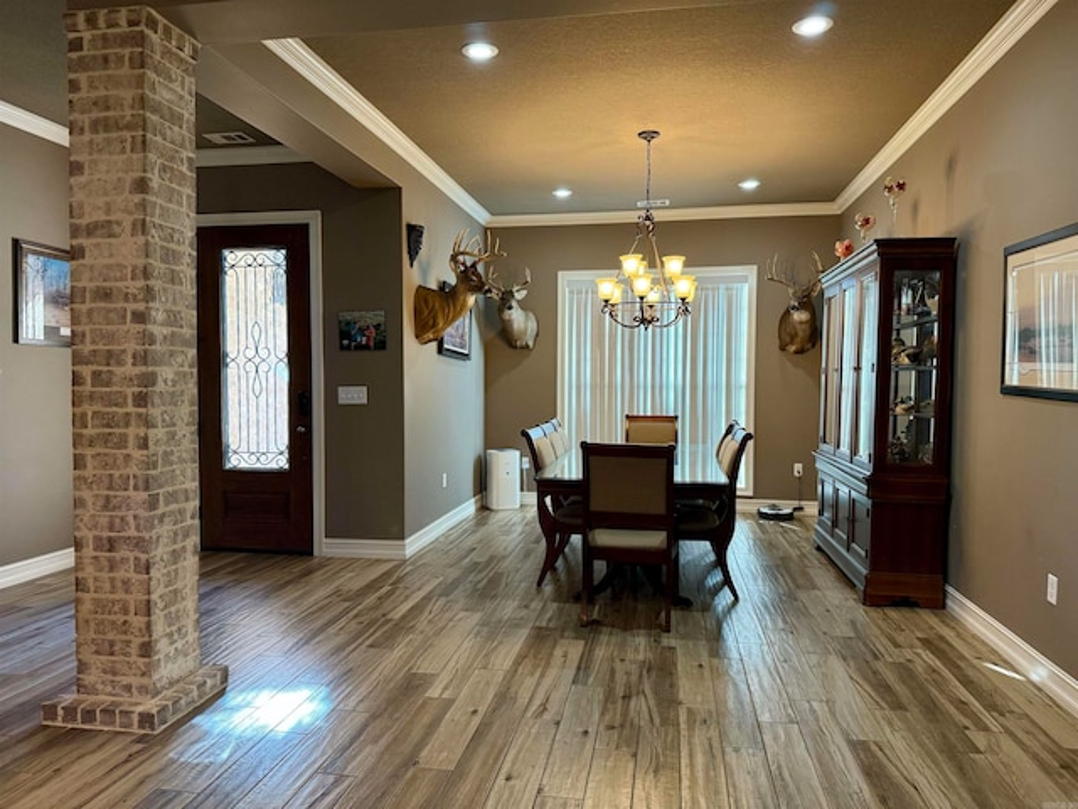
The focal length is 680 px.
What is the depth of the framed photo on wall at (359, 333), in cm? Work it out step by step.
Opposite edges: (338, 331), (386, 331)
Actual size ≈ 34.7 cm
Size in the image = 386 - 338 = 48 px
Depth = focal length · actual size / size in the image = 680 · 34.7 / 48 = 491.6 cm
